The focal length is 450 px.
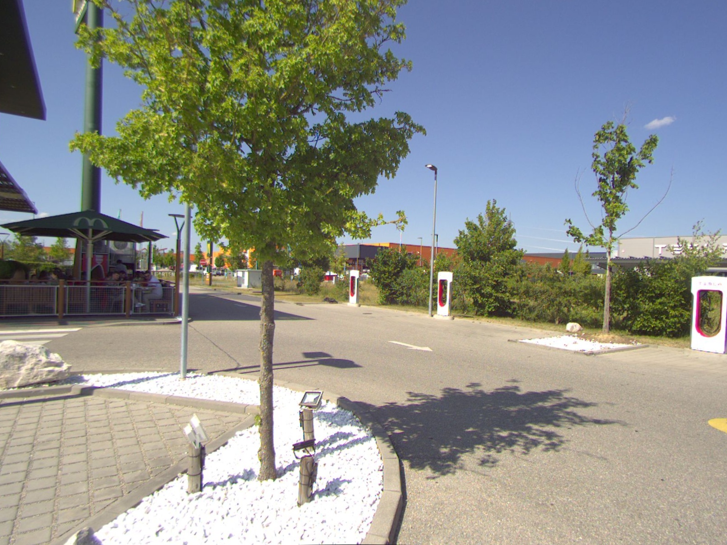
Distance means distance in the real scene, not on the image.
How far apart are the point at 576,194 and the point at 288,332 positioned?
9.44m

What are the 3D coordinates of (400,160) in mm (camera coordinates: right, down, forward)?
(274, -808, 3371)

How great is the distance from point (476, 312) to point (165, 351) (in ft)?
47.6

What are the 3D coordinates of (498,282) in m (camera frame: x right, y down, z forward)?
(5.72, 0.41, 19.03)

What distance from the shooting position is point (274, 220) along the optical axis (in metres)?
2.67

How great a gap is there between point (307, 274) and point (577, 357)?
26055 mm

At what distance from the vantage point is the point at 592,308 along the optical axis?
50.3ft

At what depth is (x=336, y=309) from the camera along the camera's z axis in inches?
771

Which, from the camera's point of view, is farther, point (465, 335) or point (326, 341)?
point (465, 335)

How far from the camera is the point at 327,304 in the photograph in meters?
22.3

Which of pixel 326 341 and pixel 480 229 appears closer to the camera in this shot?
pixel 326 341

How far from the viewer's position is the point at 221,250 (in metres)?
2.64

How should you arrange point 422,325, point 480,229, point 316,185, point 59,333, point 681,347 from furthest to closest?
point 480,229
point 422,325
point 681,347
point 59,333
point 316,185

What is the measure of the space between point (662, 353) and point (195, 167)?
11.4 metres

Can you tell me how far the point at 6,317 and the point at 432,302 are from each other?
17.0 metres

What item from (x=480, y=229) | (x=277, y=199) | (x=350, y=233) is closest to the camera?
(x=277, y=199)

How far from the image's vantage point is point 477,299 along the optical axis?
19.5 metres

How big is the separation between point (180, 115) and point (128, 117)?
0.39 metres

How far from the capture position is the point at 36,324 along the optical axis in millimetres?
10636

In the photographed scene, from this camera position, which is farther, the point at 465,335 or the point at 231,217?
the point at 465,335

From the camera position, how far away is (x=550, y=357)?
919 centimetres

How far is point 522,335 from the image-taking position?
40.6ft

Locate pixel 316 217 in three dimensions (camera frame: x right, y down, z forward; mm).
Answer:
(-314, -349, 2970)
